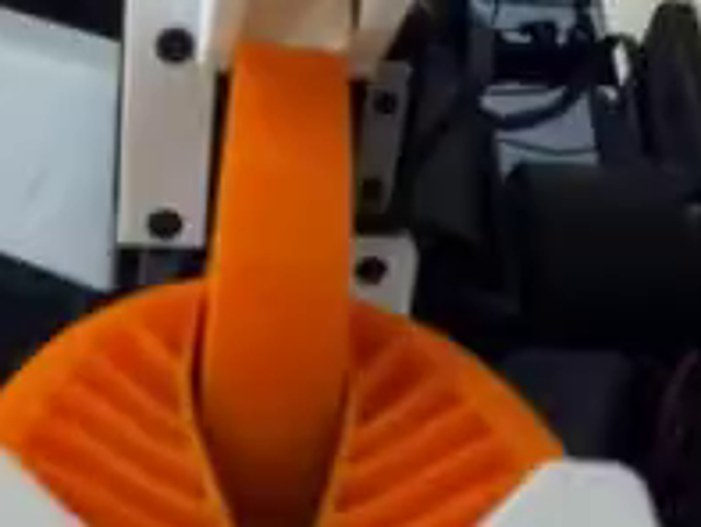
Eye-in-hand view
**Question:** Next: the spot at pixel column 140, row 154 or the spot at pixel column 254, row 357, which is closer to the camera? Return JSON.
**Answer:** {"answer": "spot at pixel column 254, row 357"}

**Question:** Camera-to-spot at pixel column 382, row 140 range in cm? Roughly is fine. Return JSON.
**Answer:** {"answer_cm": 29}

**Question:** What's the depth to the spot at pixel column 517, row 514 in cm? Roughly is fine. Return JSON.
**Answer:** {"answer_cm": 14}

**Question:** Tell me if the spot at pixel column 16, row 112 is beyond 16cm from the camera. Return JSON.
**Answer:** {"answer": true}

**Question:** Estimate the camera's range to the spot at pixel column 94, row 55. I need it in cm. Roughly is fine. Return JSON.
**Answer:** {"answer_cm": 29}

